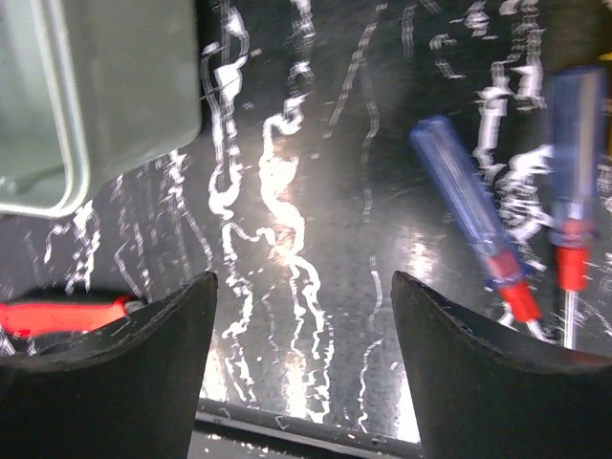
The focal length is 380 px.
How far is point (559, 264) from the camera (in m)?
0.200
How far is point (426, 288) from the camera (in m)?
0.120
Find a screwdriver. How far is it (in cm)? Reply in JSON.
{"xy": [434, 139], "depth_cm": 18.6}
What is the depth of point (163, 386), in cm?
9.3
